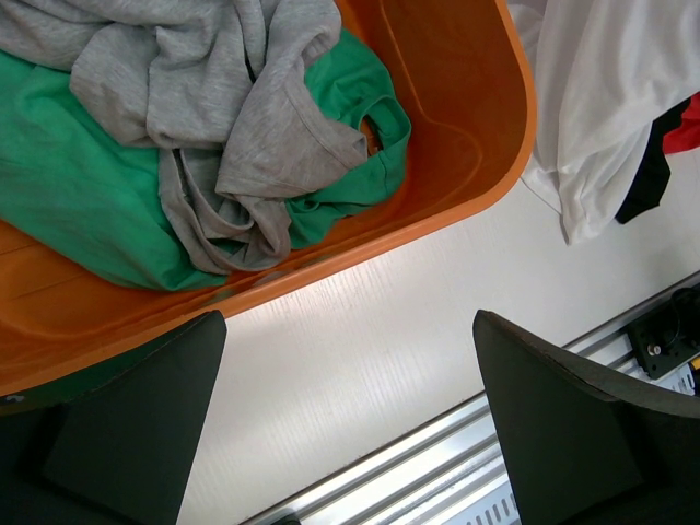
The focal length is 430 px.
Operator: How much approach distance remains between the fingertips and the grey cloth at (x=198, y=79)?
Robot: Approximately 6.1 inches.
Operator: Does the end effector need a leftward or rightward shift to align with the green cloth at (x=79, y=191)?
Robot: That's left.
Operator: how much do we shift the wrist sideways to center the fingers on the orange basket at (x=453, y=55)
Robot: My estimate is 2.9 inches right.
Operator: Left or right: which way must the jaws travel to line up with the grey cloth at (x=198, y=79)?
Robot: The grey cloth at (x=198, y=79)? left.
Operator: I need the approach-axis distance from the fingertips to the orange basket at (x=453, y=55).
Robot: About 9.1 inches.
